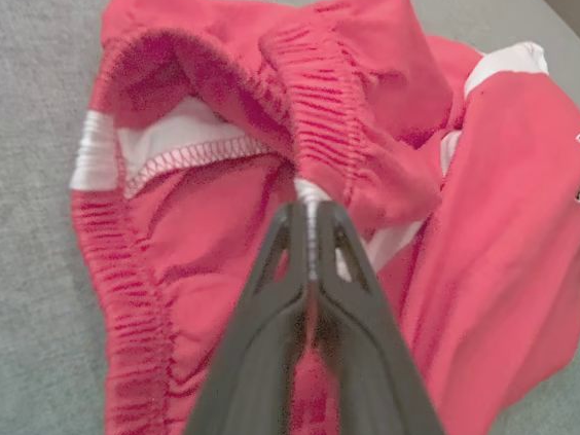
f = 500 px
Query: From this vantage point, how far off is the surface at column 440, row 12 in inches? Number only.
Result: 14.5
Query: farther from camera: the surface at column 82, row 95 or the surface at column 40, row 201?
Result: surface at column 82, row 95
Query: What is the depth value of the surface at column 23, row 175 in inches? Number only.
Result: 5.5
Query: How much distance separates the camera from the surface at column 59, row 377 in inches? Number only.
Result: 4.8
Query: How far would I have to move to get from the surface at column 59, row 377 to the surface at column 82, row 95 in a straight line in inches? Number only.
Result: 3.4
